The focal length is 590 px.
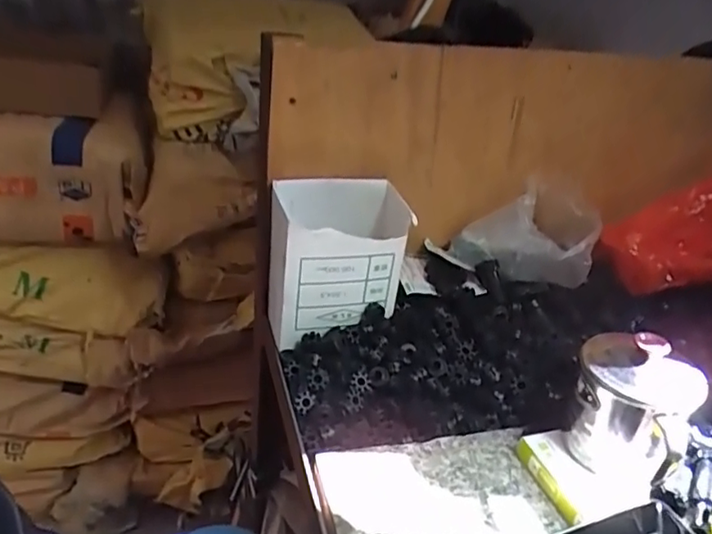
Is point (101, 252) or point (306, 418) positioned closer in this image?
point (306, 418)

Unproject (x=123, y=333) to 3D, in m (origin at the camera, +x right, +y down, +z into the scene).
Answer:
(-0.414, 0.119, 1.050)

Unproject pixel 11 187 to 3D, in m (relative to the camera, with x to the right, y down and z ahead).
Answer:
(-0.508, -0.118, 0.871)

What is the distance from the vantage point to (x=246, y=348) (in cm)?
115.0

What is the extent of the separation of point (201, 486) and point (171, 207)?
1.987 feet

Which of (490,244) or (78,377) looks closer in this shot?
(490,244)

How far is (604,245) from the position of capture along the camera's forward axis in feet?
2.118

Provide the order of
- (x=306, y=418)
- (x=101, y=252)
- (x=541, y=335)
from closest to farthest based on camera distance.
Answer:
(x=306, y=418)
(x=541, y=335)
(x=101, y=252)

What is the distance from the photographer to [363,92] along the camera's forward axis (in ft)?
1.663

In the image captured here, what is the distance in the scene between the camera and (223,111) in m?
1.042

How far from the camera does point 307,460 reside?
0.461 metres

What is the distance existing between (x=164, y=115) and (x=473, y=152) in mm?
676

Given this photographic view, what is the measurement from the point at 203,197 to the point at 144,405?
0.525 meters

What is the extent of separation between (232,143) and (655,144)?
0.648m

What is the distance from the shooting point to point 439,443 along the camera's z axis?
1.573 ft

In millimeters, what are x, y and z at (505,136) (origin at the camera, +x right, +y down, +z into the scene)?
(155, -135, 613)

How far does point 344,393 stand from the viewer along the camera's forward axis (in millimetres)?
525

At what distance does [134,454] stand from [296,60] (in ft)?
3.509

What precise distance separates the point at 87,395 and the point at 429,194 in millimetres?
900

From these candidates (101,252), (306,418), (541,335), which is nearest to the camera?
(306,418)

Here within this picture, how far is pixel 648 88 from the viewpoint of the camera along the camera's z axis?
2.056 ft

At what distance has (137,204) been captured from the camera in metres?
0.951

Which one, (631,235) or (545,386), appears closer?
(545,386)
